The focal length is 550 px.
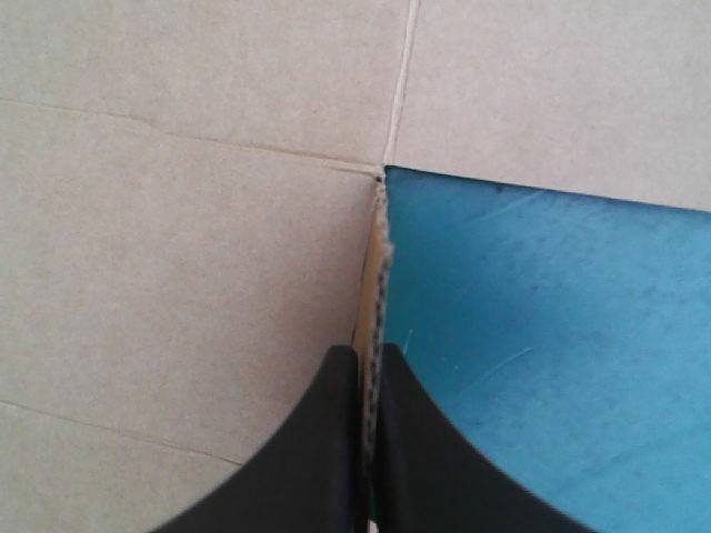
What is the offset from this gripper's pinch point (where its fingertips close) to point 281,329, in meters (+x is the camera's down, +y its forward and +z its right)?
(-0.004, 0.054, -0.025)

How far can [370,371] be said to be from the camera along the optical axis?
0.10 meters

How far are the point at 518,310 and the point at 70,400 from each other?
150 mm

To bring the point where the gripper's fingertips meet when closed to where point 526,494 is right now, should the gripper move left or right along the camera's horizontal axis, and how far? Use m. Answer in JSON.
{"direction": "right", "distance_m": 0.020}

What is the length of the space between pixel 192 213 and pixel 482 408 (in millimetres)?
110

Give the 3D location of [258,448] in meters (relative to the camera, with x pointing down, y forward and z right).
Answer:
(0.068, 0.180, -0.031)

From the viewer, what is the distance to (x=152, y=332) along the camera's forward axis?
0.18 metres

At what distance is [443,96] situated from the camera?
163 millimetres

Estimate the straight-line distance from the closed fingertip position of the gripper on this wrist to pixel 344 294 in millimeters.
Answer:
52

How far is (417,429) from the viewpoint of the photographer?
0.08 metres

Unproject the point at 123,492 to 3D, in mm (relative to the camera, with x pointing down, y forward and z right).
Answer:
(85, 187, -78)

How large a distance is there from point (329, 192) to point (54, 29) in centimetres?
10.3

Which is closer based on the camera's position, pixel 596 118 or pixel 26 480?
pixel 596 118

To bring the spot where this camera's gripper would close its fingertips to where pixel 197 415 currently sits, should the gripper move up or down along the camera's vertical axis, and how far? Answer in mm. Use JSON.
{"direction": "down", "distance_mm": 26}

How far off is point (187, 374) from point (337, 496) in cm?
12.7

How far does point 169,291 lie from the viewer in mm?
180

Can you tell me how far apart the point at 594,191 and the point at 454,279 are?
0.05 meters

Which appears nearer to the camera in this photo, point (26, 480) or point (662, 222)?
point (662, 222)

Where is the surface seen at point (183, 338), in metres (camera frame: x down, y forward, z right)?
(0.032, 0.181, -0.056)

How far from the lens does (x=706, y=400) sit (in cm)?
16.1

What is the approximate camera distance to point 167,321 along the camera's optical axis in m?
0.18

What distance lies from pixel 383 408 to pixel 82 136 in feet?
0.47

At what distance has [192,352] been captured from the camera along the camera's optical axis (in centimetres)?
18.1

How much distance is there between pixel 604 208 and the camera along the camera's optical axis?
0.524 feet
